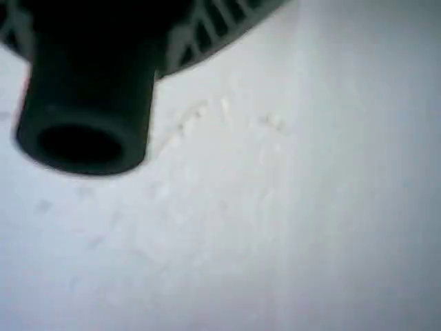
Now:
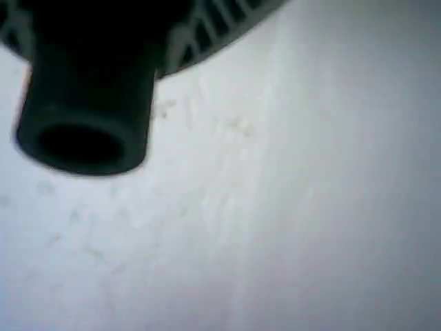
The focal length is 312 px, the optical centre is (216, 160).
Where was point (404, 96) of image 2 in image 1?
[393, 85]
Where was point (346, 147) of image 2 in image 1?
[334, 141]
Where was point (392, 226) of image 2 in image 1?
[383, 217]
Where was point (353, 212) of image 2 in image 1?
[343, 205]
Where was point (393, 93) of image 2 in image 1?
[382, 82]
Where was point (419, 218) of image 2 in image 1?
[412, 209]
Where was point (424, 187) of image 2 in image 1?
[416, 177]
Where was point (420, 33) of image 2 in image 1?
[410, 17]
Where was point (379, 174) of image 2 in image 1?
[369, 166]
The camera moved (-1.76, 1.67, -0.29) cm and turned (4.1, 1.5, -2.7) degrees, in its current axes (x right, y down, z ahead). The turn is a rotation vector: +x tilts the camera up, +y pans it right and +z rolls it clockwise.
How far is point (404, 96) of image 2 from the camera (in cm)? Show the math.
In image 1: (393, 85)
Lens distortion: small
Without the rotation = (393, 85) rotated by (-4.1, -1.5, 2.7) degrees = (383, 117)
Shift in x = 383 - 404 = -21 px
Pixels from centre = 383 - 216 = 167 px
Depth = (focal length * move right - pixels from centre * move ahead) / shift = (312 * (-1.76) - 167 * (-0.29)) / (-21) = (-549.12 - (-48.43)) / (-21) = -500.69 / (-21) = 23.8 cm
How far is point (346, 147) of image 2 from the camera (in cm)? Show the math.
In image 1: (334, 141)
Lens distortion: small
Without the rotation = (334, 141) rotated by (-4.1, -1.5, 2.7) degrees = (325, 169)
Shift in y = 169 - 147 = 22 px
Pixels from centre = 169 - 160 = 9 px
Depth = (focal length * move down - pixels from centre * move ahead) / shift = (312 * 1.67 - 9 * (-0.29)) / 22 = (521.04 - (-2.61)) / 22 = 523.65 / 22 = 23.8 cm
